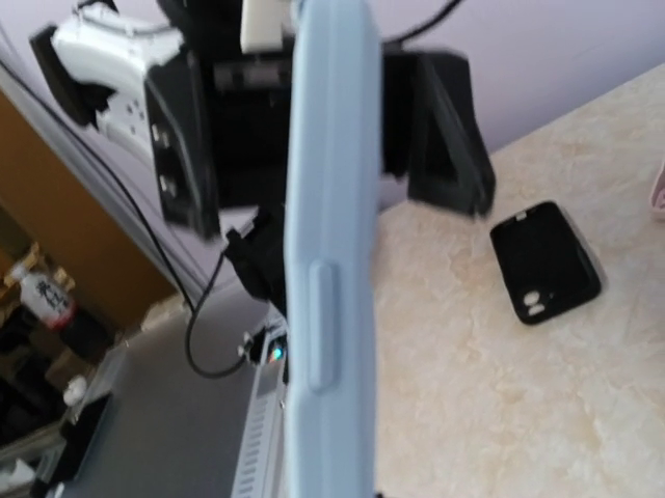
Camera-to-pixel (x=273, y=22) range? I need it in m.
~0.26 metres
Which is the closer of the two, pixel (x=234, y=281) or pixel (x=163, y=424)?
pixel (x=163, y=424)
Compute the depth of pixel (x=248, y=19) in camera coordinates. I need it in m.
~0.25 metres
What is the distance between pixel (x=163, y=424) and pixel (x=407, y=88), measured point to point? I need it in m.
~0.57 metres
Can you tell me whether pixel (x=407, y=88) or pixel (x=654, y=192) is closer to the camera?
pixel (x=407, y=88)
